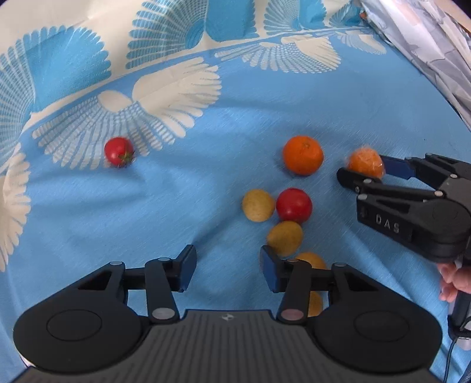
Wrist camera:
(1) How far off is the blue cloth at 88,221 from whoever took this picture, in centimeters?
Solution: That's 17.5 cm.
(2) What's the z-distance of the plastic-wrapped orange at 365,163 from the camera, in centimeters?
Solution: I'd say 17.3 cm.
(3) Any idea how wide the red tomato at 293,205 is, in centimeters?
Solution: Roughly 3.1 cm.
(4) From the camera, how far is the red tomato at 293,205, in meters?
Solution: 0.165 m.
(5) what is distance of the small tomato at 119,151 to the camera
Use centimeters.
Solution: Roughly 19.2 cm from the viewpoint.
